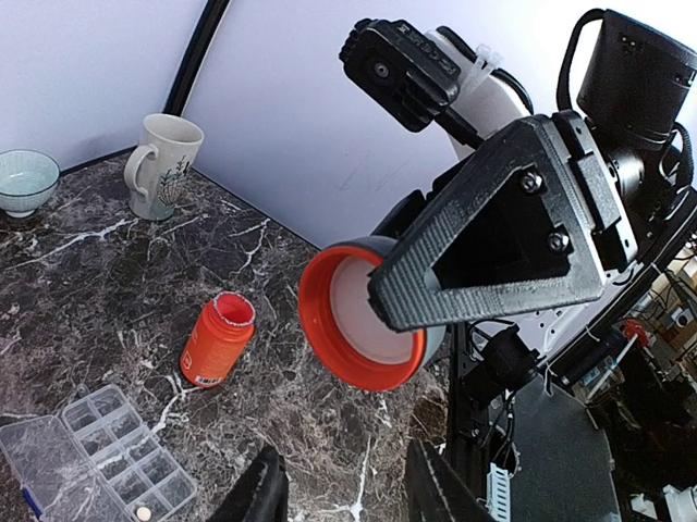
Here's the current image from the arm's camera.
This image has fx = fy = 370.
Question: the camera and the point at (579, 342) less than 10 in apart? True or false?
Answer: False.

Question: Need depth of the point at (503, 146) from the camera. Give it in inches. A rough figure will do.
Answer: 4

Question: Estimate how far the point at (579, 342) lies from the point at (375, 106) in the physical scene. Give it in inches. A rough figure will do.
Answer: 26

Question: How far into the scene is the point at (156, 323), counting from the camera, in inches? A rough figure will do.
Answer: 15

